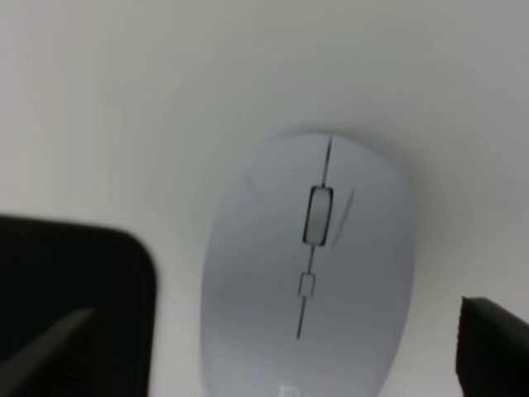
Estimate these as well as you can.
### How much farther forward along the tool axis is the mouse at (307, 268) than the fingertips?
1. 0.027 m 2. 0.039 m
2

